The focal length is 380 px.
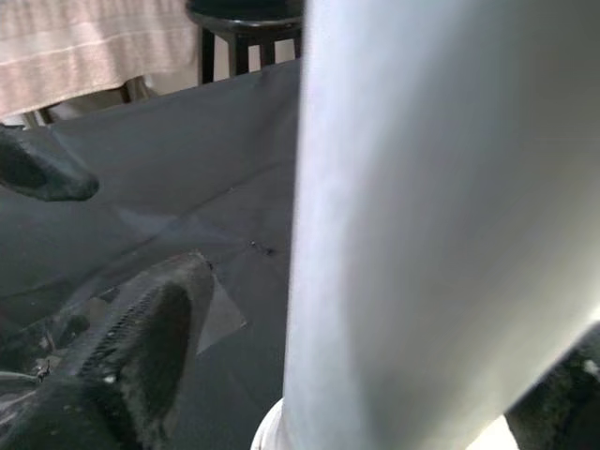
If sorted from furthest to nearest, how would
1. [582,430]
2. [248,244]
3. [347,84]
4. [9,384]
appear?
[248,244]
[9,384]
[582,430]
[347,84]

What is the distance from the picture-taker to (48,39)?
61.8 centimetres

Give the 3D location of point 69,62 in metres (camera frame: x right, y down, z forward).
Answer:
(-0.400, -0.274, 0.653)

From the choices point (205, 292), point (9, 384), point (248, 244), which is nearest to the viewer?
point (205, 292)

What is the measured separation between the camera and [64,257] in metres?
0.206

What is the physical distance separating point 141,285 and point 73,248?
16.5cm

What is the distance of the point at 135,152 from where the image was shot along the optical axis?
28.1cm

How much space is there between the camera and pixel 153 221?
0.759 ft

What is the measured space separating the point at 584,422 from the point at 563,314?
0.020 metres

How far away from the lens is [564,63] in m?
0.033

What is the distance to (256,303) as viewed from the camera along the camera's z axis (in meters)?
0.195

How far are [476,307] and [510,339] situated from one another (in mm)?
11

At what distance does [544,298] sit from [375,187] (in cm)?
2.8

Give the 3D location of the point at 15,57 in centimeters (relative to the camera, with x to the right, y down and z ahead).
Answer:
(-45.3, -25.8, 60.0)

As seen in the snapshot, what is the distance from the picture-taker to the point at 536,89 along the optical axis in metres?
0.034

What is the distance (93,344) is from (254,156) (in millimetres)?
236

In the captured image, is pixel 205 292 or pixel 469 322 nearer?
pixel 469 322

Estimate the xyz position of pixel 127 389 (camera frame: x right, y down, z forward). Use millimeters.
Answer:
(-28, 28, 62)

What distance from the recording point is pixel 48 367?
0.165 metres

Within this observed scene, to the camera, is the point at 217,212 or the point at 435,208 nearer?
the point at 435,208

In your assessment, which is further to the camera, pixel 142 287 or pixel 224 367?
pixel 224 367

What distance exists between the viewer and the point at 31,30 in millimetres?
597

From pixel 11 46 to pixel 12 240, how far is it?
0.555 meters
